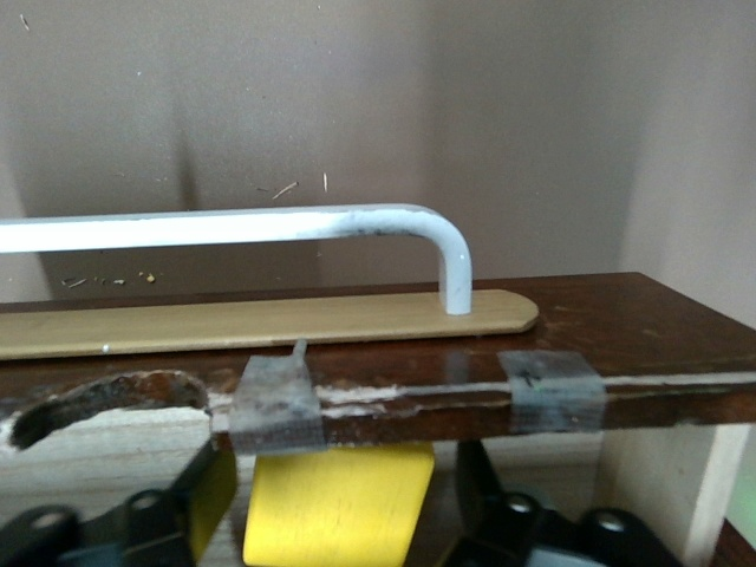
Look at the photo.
From the hand camera's perspective, the white handle is offset from the gripper centerline by 80 millimeters up.
Measured left/right from the fingertips, the white handle sits 11 millimeters left.
